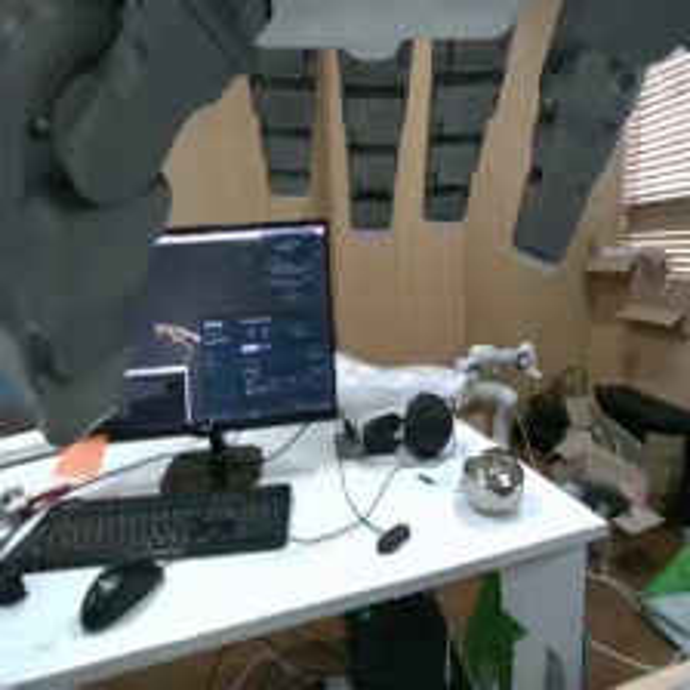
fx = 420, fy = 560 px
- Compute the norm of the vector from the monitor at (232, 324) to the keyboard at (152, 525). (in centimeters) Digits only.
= 32.8
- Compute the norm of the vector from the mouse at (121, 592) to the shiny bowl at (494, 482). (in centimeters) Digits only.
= 59.9
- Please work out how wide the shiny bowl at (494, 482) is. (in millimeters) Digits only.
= 108
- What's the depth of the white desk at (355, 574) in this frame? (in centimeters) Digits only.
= 61.9
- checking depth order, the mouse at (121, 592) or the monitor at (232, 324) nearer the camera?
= mouse
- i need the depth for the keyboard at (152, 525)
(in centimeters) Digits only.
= 72.5
